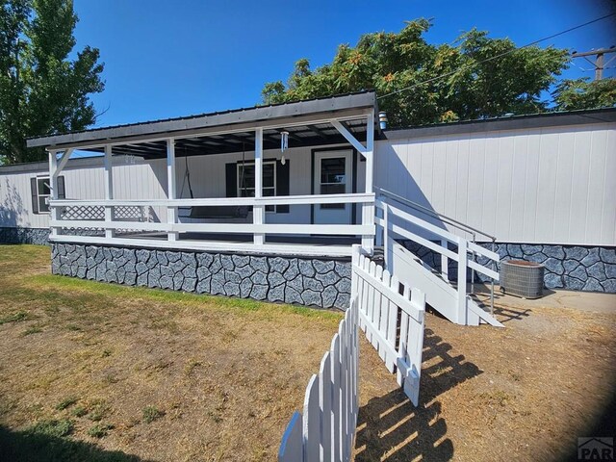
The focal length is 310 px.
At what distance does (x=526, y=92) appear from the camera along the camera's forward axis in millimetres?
12867

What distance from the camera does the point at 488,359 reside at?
3039mm

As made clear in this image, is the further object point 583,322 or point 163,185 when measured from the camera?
point 163,185

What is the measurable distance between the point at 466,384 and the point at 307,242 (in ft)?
13.0

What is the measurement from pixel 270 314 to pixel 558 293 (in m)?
5.14

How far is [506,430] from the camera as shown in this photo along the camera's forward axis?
203 cm

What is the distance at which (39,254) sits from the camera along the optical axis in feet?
30.4

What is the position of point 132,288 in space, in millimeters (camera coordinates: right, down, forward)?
(-3355, 1094, 5852)

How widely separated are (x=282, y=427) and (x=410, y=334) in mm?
1151

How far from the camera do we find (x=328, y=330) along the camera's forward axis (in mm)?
3812

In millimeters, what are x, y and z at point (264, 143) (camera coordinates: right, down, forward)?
(-1068, -2125, 7473)

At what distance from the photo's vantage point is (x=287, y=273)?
4855mm

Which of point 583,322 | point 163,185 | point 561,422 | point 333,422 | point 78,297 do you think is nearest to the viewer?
point 333,422

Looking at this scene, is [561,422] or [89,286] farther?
[89,286]

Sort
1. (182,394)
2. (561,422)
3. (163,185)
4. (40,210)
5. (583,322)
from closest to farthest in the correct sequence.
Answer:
(561,422) → (182,394) → (583,322) → (163,185) → (40,210)

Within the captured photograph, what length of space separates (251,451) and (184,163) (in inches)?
325

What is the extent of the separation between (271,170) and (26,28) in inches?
605

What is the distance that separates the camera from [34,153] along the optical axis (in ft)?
51.1

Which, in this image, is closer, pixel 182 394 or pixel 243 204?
pixel 182 394

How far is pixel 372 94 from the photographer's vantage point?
4094 mm

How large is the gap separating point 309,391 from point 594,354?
3.58 metres

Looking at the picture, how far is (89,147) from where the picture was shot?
21.8ft

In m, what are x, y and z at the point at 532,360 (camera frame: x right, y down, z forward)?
(2.21, 1.27, 3.02)
